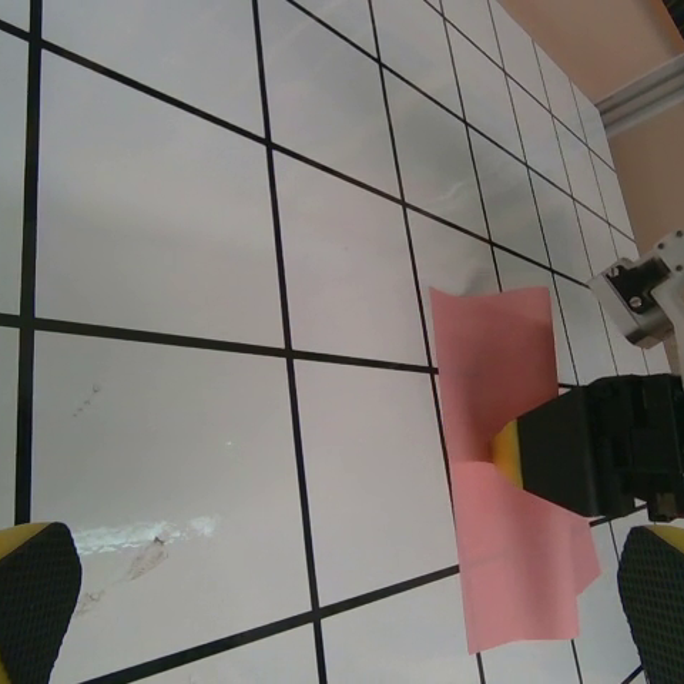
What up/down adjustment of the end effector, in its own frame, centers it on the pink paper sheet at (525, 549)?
0.168 m down
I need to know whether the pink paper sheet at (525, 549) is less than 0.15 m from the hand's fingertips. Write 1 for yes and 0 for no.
0
